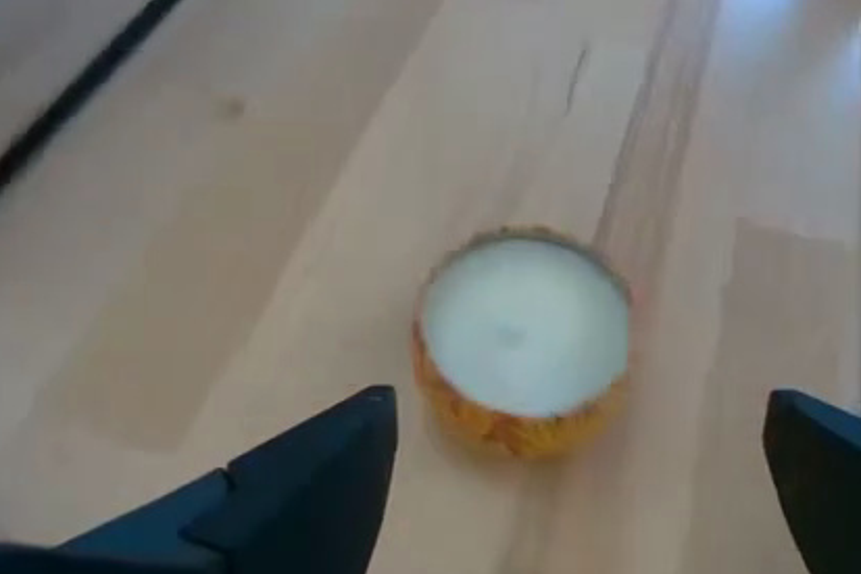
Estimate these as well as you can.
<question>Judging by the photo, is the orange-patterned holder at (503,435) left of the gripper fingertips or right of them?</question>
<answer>left</answer>
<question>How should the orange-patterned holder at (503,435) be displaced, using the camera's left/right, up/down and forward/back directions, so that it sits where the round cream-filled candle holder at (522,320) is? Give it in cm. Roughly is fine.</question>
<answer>right 0 cm / up 3 cm / forward 1 cm</answer>
